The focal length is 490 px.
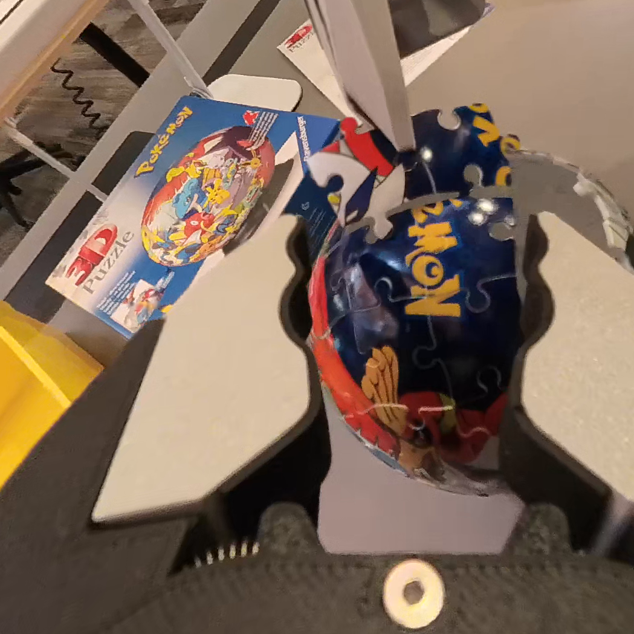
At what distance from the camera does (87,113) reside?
2.913m

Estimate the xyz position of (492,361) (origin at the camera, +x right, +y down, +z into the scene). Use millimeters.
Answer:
(47, 11, 126)

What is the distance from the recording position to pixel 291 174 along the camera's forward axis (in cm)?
32.6

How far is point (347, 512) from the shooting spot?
0.266m

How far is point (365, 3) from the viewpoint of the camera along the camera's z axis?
0.388ft

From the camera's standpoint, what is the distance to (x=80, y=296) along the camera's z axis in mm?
399

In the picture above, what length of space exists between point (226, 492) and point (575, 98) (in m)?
0.310

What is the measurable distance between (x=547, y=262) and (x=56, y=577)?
9.1cm

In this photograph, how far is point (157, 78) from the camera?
66.5cm

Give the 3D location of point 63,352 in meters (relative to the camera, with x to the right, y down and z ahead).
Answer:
(-0.171, 0.020, 0.395)

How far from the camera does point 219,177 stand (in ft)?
1.206

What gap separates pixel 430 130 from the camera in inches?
5.32

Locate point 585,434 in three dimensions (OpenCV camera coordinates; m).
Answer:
(0.038, 0.016, 0.065)

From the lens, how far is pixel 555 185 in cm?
13.5
